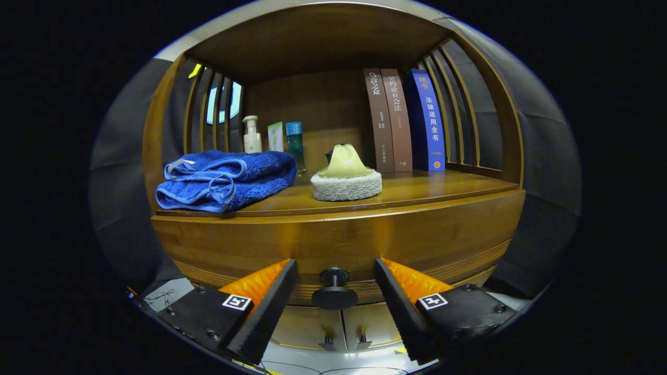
Find the depth of the spot at pixel column 341, row 114.
Answer: 43.7 centimetres
Could you estimate how far the white pump bottle at column 252, row 135 is from the camera?
Answer: 34.6 centimetres
What's the 3D distance the white pump bottle at column 252, row 135 to the teal bottle at column 295, row 143?
Answer: 11.2 centimetres
What's the z-distance of the small green box at column 275, row 136 from the camera?
Answer: 36.1 centimetres
What's the range from the camera to the countertop at column 443, row 190?
Answer: 15.5 centimetres
Need depth of the spot at pixel column 334, row 156 from the camera.
Answer: 16.7 centimetres
please estimate depth for the teal bottle at column 295, row 143
Answer: 35.9 centimetres
For this image, determine the depth of the spot at pixel column 262, row 147.
Answer: 42.1 centimetres
